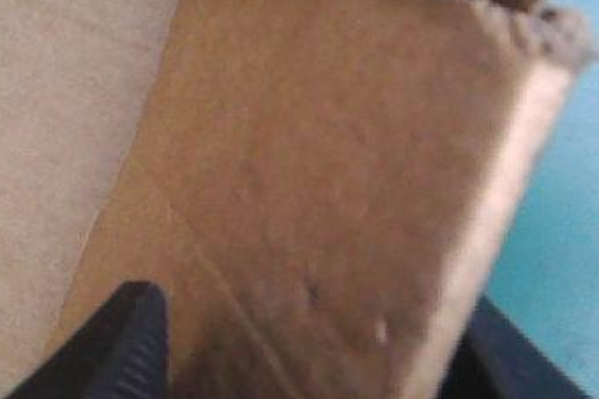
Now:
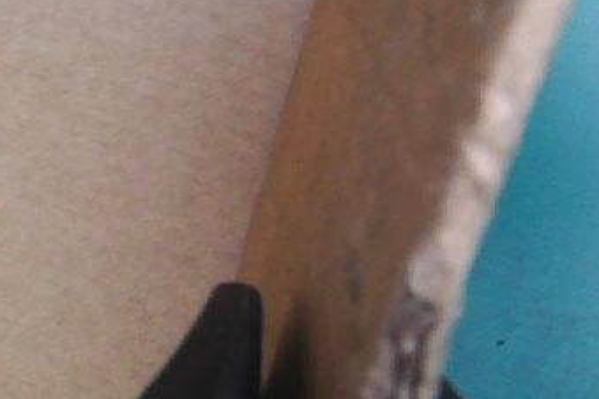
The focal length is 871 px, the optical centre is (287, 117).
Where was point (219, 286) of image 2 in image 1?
on the gripper
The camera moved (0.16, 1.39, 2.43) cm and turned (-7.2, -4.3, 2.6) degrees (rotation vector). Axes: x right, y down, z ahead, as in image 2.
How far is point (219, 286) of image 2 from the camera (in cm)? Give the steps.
Same point in image 1: it moves with the camera, so can't triangulate
Estimated depth ≈ 11.6 cm
